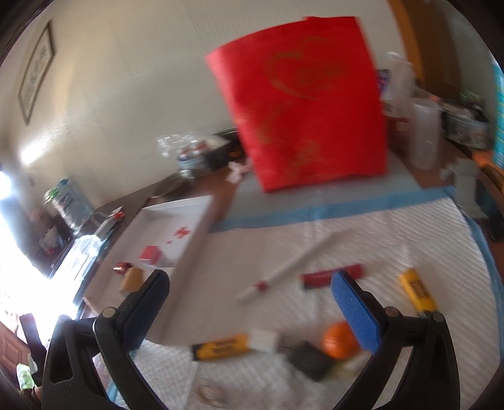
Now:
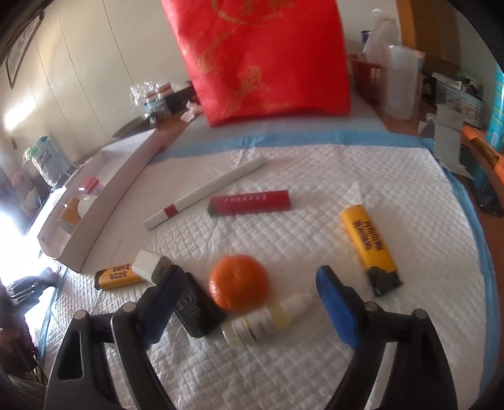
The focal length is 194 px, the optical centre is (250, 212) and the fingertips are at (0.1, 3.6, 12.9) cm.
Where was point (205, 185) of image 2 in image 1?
[290, 262]
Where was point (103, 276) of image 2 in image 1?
[203, 350]
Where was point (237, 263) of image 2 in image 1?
[347, 328]
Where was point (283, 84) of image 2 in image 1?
[335, 155]
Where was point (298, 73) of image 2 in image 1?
[347, 144]
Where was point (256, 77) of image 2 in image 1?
[311, 149]
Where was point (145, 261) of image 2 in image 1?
[261, 337]
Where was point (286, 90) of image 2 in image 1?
[337, 160]
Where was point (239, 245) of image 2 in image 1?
[335, 313]
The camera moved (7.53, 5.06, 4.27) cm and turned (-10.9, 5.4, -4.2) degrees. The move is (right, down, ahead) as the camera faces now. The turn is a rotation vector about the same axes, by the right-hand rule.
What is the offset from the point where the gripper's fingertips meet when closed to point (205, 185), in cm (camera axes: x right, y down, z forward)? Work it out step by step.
In image 1: (290, 262)
Lens distortion: small
With the camera's turn undone = (290, 262) rotated by (10.9, -5.4, 4.2) degrees = (268, 226)
Disparity in x = 268 − 205 = 63 px
Pixels from centre = 268 − 250 = 18 px
Depth = (focal length × move right − pixels from centre × move ahead) ÷ disparity = (194 × 7.53 − 18 × 4.27) ÷ 63 = (1460.82 − 76.86) ÷ 63 = 1383.96 ÷ 63 = 22.0 cm
Right of the camera = (x − centre x) × depth ÷ focal length = (205 − 250) × 22.0 ÷ 194 = -5.1 cm
Down from the camera = (y − centre y) × depth ÷ focal length = (185 − 212) × 22.0 ÷ 194 = -3.1 cm
From the fingertips = (right, down, depth) − fingertips = (-5.1, -3.1, 22.0) − (0.1, 3.6, 12.9) = (-5.2, -6.7, 9.1) cm
Between the fingers? no
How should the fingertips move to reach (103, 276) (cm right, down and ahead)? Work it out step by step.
In image 1: (203, 350)
Lens distortion: too large to triangulate
Depth by eye ≈ 15.6 cm
Right of the camera ≈ -15.8 cm
Down from the camera ≈ 7.0 cm
From the fingertips = (right, down, depth) − fingertips = (-15.8, 7.0, 15.6) − (0.1, 3.6, 12.9) = (-15.9, 3.4, 2.7) cm
Between the fingers? no
